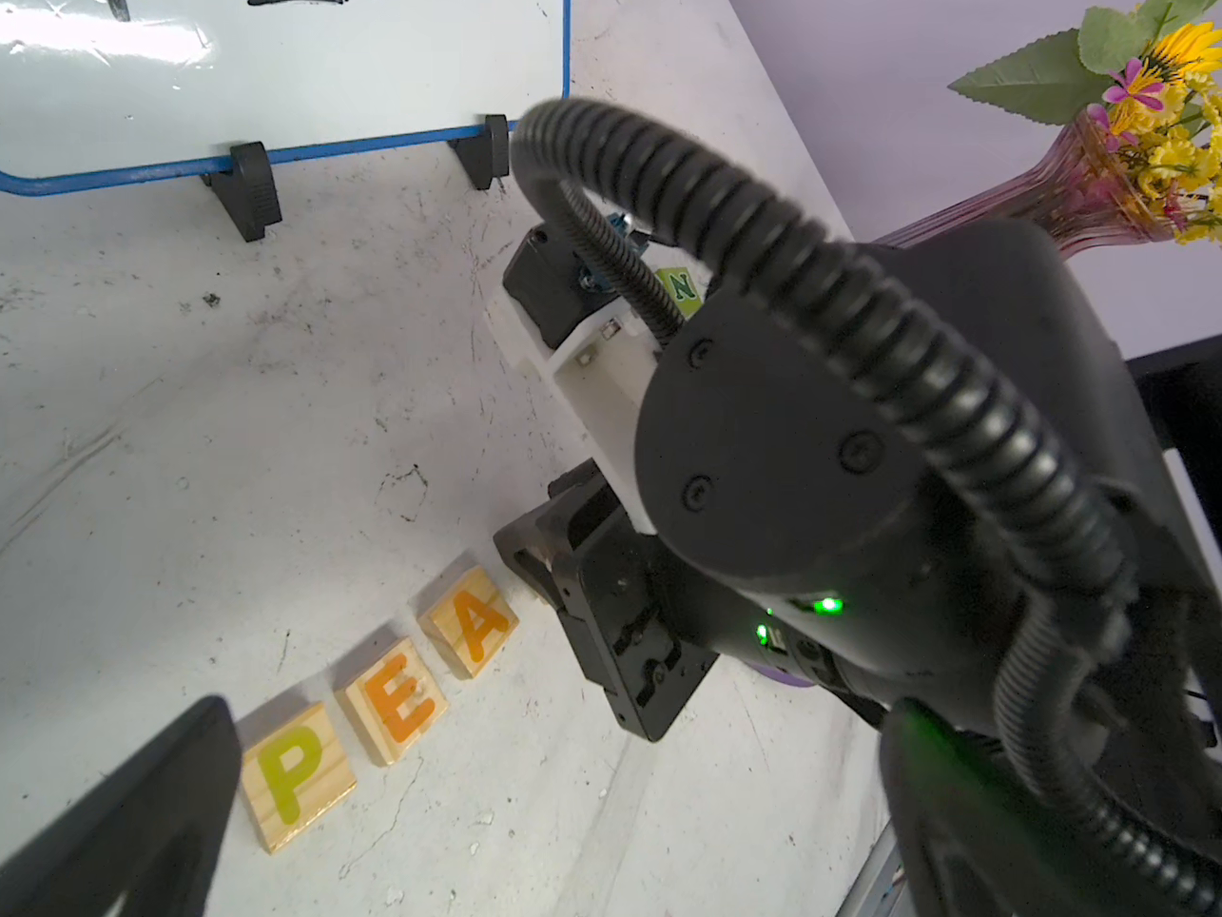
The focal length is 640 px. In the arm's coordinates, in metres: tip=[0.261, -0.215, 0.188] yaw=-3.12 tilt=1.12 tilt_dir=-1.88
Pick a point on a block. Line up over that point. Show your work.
Block: at (294, 770)
Where the gripper would land: (299, 764)
Offset right in the picture ≈ -0.001 m
Offset up in the picture ≈ -0.002 m
Picture right, in the arm's axes = (cos(yaw), sin(yaw)) = (cos(-3.12), sin(-3.12)) = (-1.000, -0.022)
Picture up, in the arm's axes = (-sin(yaw), cos(yaw)) = (0.022, -1.000)
Move = offset right × picture right + offset up × picture up = -0.001 × (-1.000, -0.022) + (-0.002) × (0.022, -1.000) = (0.001, 0.002) m
Goal = tip + move = (0.261, -0.215) + (0.001, 0.002) = (0.262, -0.213) m
Distance to move = √(0.001² + 0.002²) = 0.002 m
Already lined up (within 0.02 m)? 0.002 < 0.02, so yes
